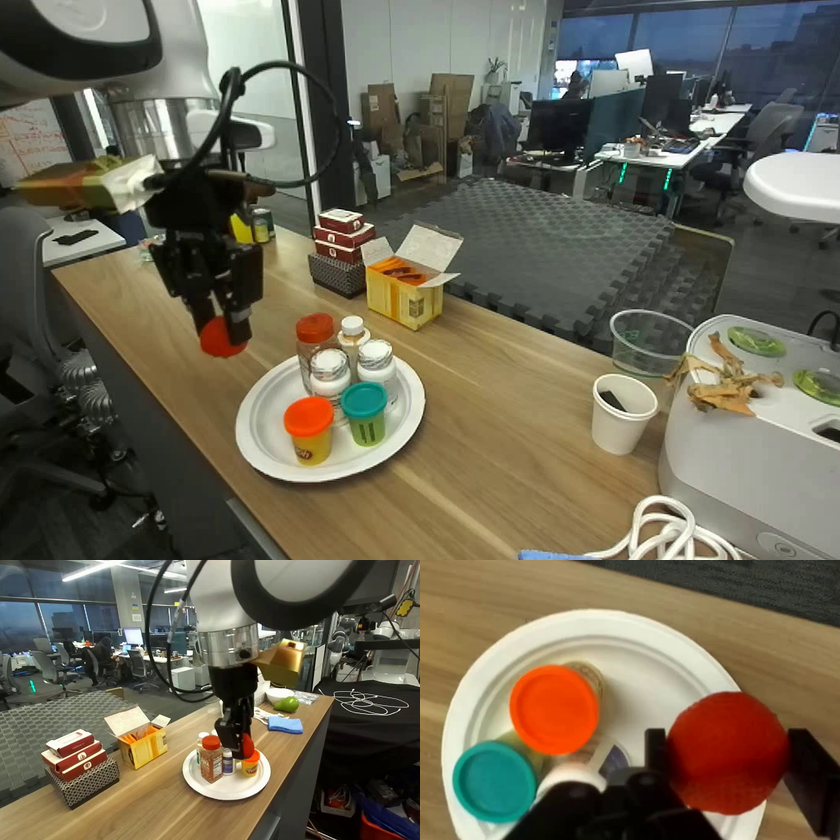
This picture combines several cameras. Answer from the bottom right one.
Question: What depth does the camera see the orange-lidded tub at (554, 710) at?
A. 0.967 m
B. 0.494 m
C. 0.129 m
D. 0.252 m
Answer: D.

Question: Looking at the picture, what's the actual width of the orange-lidded tub at (554, 710)?
A. 0.051 m
B. 0.102 m
Answer: A.

